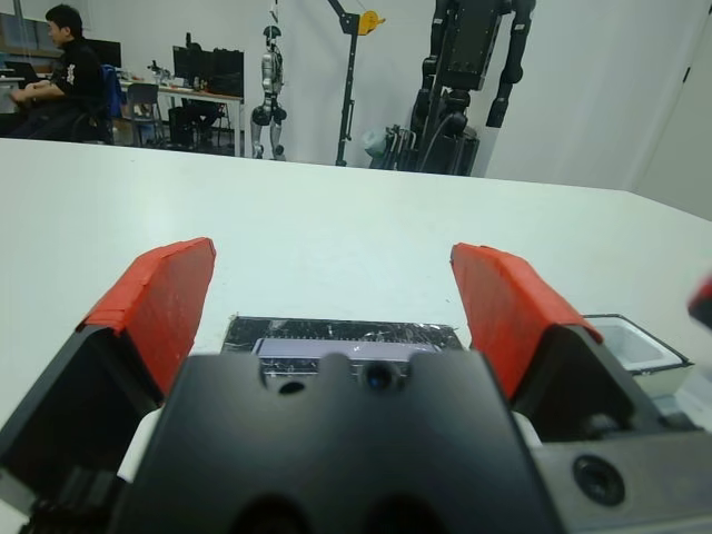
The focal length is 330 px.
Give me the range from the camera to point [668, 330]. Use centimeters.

24.8 centimeters

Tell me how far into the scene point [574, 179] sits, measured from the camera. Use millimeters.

2306 millimeters

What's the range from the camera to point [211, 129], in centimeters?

236.9 centimeters

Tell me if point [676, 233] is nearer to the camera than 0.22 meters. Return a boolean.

False

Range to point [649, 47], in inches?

75.4 inches

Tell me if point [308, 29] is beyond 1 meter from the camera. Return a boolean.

True

